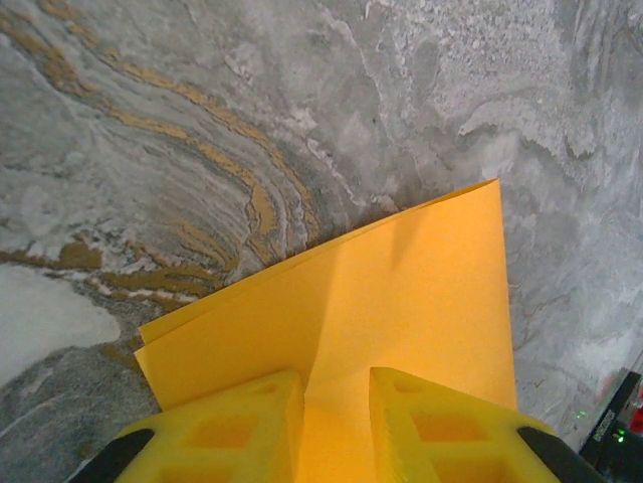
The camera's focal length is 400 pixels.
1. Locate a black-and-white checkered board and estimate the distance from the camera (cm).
Not in the image.
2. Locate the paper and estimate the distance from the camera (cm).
column 403, row 303, 10.9 centimeters
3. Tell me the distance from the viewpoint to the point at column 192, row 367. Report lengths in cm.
7.3 centimeters.
